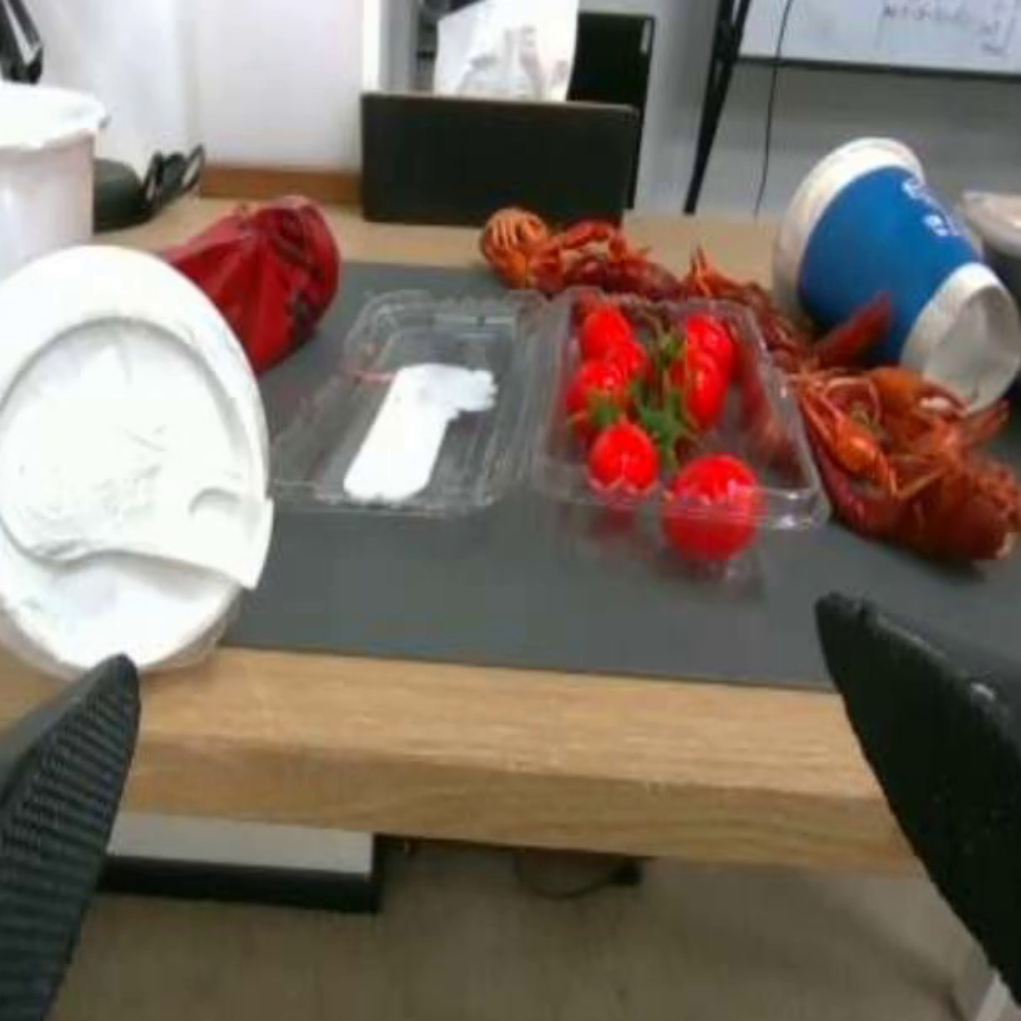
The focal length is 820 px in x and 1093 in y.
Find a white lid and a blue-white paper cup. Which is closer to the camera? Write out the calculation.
White lid: pixel (98, 440), depth ~ 20.6 cm
Blue-white paper cup: pixel (861, 233), depth ~ 42.1 cm
Depths: 20.6 < 42.1
Closer: white lid
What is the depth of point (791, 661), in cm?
25.3
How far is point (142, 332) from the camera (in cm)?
20.7
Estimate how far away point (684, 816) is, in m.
0.214
